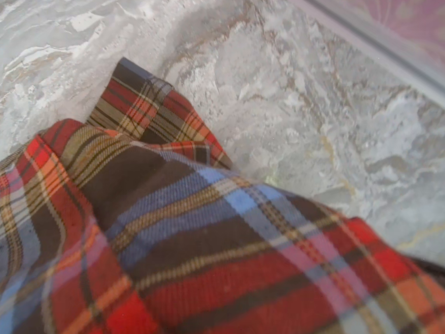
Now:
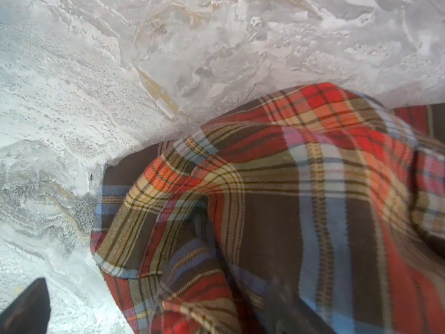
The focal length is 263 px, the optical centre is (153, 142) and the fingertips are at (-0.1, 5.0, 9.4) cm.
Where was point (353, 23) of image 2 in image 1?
[92, 39]
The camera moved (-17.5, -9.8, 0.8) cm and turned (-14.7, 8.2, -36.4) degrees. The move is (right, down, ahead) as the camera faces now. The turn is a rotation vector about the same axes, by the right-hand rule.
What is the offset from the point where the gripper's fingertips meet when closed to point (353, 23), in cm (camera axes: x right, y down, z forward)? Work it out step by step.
Same point in image 1: (92, 39)
Lens distortion: small
Corrected for the turn = (92, 39) rotated by (14.7, -8.2, 36.4) degrees = (152, -83)
Shift in x = 152 - 353 = -201 px
Pixels from centre = 152 - 153 = -1 px
Depth = (focal length · move right - pixels from centre · move ahead) / shift = (263 · (-17.5) - (-1) · 0.8) / (-201) = (-4602.5 - (-0.8)) / (-201) = -4601.7 / (-201) = 22.9 cm
Right of the camera ≈ 17.4 cm
Down from the camera ≈ -9.7 cm
From the fingertips = (right, down, depth) - fingertips = (17.4, -9.7, 22.9) - (-0.1, 5.0, 9.4) = (17.5, -14.7, 13.5) cm
Between the fingers? no
